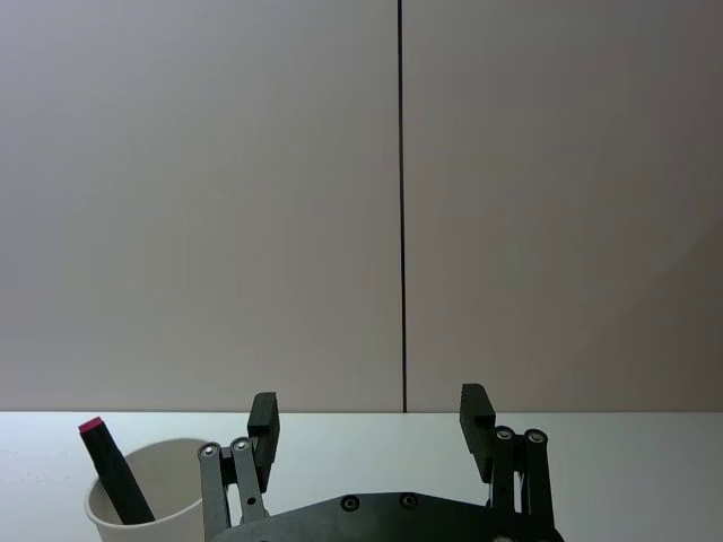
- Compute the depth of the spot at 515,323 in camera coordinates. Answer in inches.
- Approximately 20.6 in
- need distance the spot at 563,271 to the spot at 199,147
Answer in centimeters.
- Approximately 43.4 cm
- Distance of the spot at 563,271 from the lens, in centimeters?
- Approximately 50.4 cm
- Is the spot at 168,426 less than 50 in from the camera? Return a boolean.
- True
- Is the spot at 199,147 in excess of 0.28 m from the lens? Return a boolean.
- True
